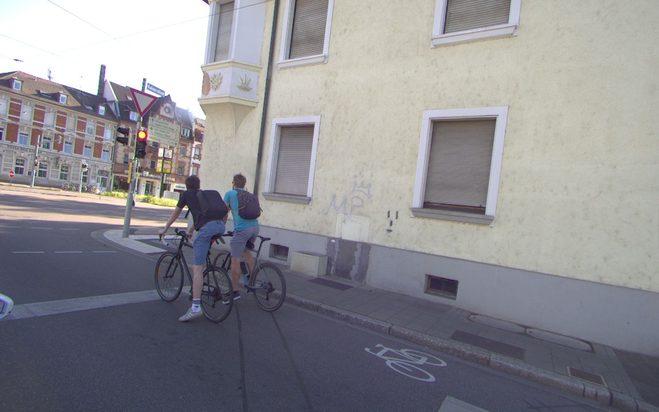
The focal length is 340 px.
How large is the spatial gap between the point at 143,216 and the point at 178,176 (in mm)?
49864

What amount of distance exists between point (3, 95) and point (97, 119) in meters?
10.7

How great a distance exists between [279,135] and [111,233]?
6.48 m

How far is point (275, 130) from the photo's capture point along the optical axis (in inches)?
348

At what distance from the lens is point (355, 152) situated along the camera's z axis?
758 cm

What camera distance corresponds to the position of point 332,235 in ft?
25.6

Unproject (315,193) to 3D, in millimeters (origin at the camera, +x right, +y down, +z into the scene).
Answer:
(-371, -508, 8102)

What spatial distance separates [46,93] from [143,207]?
36.3m

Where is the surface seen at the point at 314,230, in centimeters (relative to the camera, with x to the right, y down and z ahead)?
(-38, 36, 805)

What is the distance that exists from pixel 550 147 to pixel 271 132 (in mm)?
6254

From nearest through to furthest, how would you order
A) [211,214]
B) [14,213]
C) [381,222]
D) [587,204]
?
[211,214] → [587,204] → [381,222] → [14,213]

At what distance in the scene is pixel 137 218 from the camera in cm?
1741

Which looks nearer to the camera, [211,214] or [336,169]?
[211,214]

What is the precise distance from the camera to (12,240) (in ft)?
25.0

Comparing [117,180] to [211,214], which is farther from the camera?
[117,180]

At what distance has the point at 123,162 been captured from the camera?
55.8 m

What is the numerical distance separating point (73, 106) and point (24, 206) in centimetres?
4468

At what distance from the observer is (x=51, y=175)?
157 ft

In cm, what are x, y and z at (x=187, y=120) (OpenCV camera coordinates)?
(-2870, -1827, 6799)

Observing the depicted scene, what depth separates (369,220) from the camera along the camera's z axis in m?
7.34

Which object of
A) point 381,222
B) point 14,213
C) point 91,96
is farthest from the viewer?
point 91,96

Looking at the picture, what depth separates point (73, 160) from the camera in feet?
164
